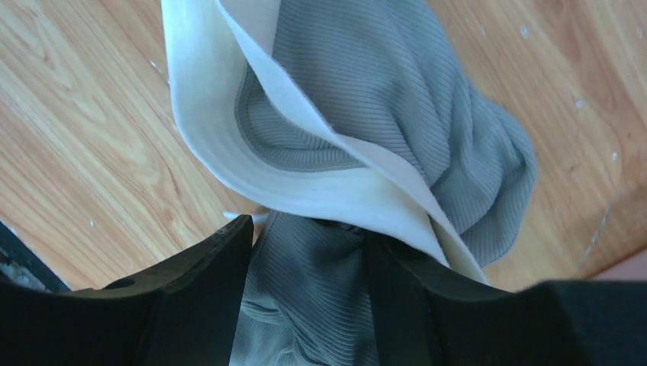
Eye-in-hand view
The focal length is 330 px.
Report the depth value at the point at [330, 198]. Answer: 11.7 cm, roughly.
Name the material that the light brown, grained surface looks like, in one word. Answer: Wood
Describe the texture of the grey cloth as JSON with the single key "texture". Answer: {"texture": "ribbed"}
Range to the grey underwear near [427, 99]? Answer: Close to 12.8 cm.
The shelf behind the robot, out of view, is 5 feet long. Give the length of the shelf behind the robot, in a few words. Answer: 5 feet
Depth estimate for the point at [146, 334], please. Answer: I'd estimate 6.0 cm.
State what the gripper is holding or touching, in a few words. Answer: Grey ribbed fabric
